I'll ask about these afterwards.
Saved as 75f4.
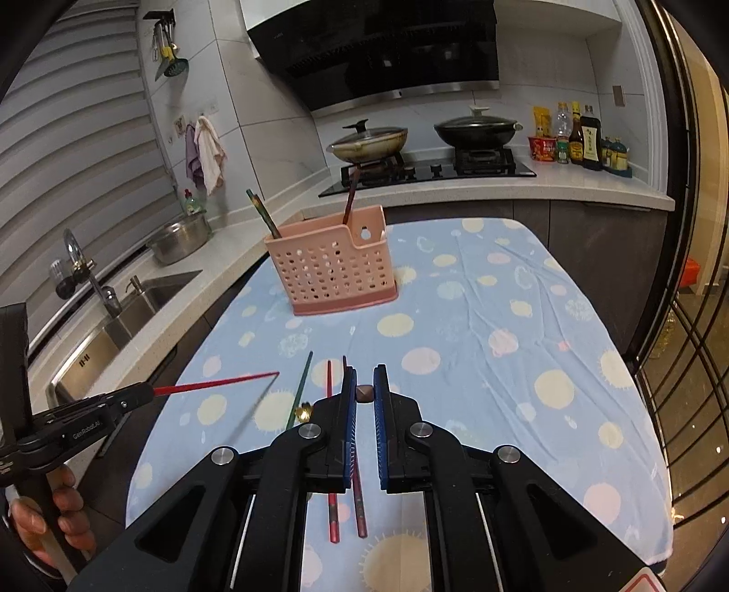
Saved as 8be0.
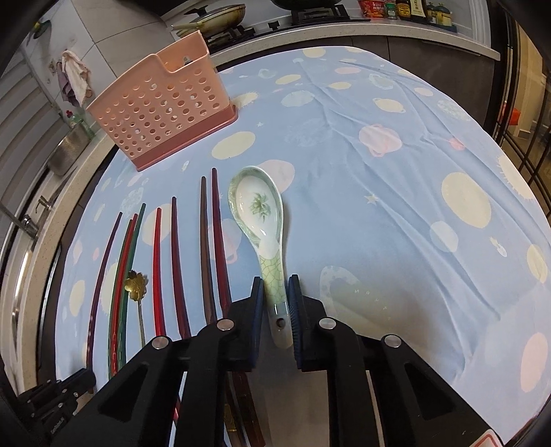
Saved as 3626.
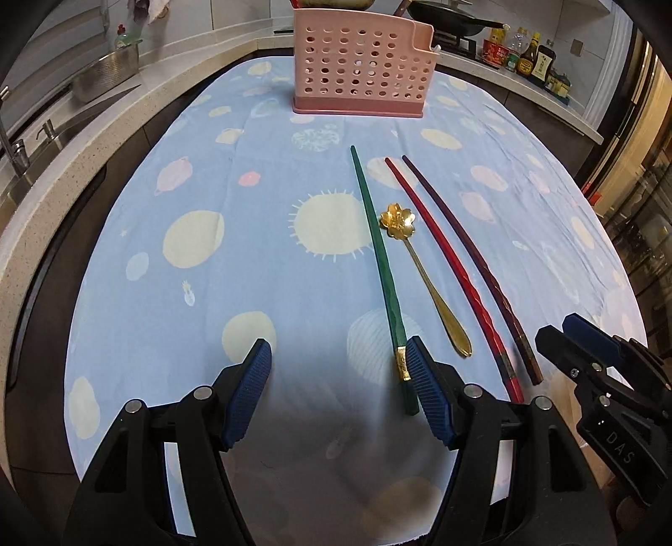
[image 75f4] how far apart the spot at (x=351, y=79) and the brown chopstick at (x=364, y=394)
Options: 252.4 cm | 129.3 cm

129.3 cm

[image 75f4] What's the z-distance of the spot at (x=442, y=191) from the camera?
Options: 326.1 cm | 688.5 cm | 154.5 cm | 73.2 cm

73.2 cm

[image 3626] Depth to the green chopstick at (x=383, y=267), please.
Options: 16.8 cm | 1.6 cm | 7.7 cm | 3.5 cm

16.8 cm

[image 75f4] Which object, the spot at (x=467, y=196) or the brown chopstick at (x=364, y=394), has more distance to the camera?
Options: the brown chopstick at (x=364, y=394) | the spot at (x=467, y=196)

the spot at (x=467, y=196)

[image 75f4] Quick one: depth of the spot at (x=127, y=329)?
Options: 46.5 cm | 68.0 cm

68.0 cm

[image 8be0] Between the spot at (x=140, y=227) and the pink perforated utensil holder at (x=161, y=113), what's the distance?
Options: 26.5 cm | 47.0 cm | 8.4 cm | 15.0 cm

15.0 cm

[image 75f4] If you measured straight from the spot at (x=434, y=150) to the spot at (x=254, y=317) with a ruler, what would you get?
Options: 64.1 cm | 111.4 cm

111.4 cm

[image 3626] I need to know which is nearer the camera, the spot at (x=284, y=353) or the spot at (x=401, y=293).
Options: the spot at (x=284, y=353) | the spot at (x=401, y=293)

the spot at (x=284, y=353)

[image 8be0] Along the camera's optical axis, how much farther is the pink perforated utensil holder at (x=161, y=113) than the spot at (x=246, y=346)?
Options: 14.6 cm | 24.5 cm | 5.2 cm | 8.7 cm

14.6 cm

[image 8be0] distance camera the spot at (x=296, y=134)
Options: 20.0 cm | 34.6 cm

20.0 cm

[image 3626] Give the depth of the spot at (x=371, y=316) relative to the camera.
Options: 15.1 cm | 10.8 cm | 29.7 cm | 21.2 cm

15.1 cm

